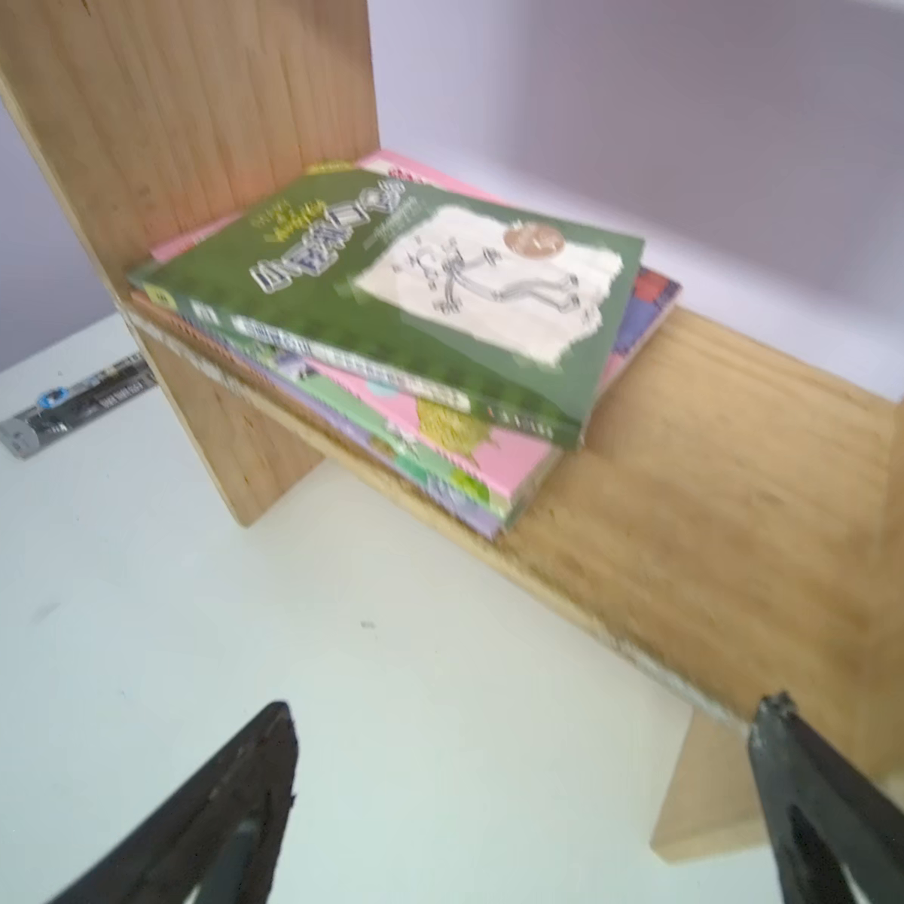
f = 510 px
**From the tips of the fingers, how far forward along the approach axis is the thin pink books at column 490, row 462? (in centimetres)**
10.6 cm

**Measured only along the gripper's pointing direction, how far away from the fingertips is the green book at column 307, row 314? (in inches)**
6.4 in

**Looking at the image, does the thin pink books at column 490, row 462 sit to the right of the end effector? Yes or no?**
no

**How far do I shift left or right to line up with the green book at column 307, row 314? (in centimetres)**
left: 9.5 cm

